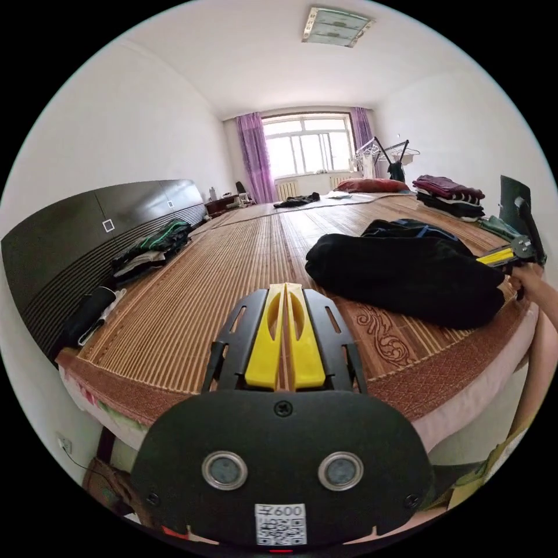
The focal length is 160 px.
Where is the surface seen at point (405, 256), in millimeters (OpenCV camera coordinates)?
(205, -46, 226)

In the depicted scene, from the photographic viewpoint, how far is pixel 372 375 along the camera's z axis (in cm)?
15.5

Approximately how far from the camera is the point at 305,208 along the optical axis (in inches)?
41.11

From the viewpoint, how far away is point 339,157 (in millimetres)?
3822

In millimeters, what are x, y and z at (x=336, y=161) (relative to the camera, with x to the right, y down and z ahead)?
(1583, -3562, 3897)

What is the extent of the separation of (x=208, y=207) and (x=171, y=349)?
2.567 meters

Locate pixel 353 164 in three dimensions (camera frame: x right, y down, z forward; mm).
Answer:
(1993, -3308, 3629)

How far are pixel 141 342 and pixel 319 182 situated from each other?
16.959 ft

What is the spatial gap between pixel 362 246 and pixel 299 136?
5236 millimetres

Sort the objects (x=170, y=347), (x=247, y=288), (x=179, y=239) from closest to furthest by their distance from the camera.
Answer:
1. (x=170, y=347)
2. (x=247, y=288)
3. (x=179, y=239)

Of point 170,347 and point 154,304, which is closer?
point 170,347

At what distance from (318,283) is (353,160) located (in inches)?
198.53

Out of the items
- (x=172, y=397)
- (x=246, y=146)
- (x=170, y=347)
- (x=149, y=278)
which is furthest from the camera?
(x=246, y=146)

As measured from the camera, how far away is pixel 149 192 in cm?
102.8

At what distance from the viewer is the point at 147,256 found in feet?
1.841

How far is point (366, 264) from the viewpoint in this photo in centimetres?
25.4

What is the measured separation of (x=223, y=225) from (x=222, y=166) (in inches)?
132.02

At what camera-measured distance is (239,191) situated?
4088 mm

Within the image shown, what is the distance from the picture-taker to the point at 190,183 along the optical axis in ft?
5.794

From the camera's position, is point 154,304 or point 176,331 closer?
point 176,331

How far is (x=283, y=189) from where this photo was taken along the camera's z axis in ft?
14.028

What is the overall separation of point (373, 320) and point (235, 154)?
5.119 m

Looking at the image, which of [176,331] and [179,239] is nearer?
[176,331]
